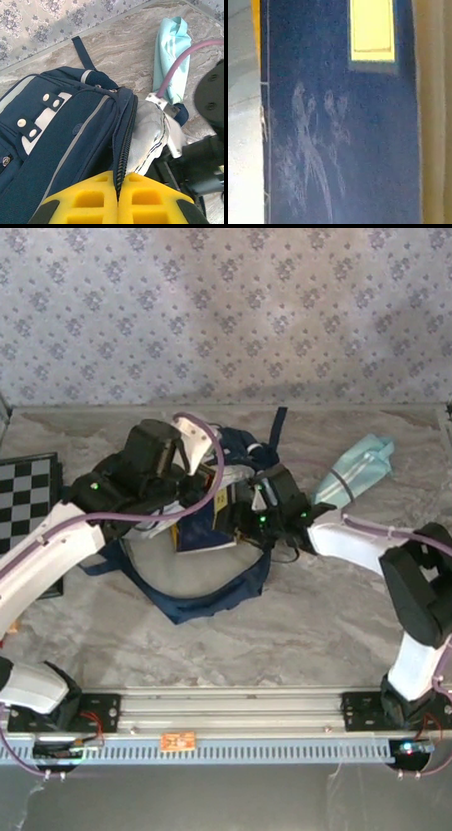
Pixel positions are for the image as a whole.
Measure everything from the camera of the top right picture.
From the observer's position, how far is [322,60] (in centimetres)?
12.0

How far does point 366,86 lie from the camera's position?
0.096 meters

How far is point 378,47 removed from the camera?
0.089 m

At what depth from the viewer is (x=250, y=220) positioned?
0.248 meters

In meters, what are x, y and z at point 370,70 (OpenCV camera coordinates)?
(0.007, -0.009, 0.094)

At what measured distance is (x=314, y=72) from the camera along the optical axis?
0.415 ft

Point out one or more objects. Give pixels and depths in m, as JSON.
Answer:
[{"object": "navy book", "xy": [326, 133], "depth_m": 0.122}]

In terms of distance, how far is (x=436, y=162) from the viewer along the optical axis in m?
0.077

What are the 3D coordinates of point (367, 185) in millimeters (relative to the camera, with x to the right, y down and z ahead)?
(6, 17, 100)

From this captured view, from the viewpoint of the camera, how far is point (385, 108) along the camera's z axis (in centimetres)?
8.8

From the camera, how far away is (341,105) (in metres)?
0.111
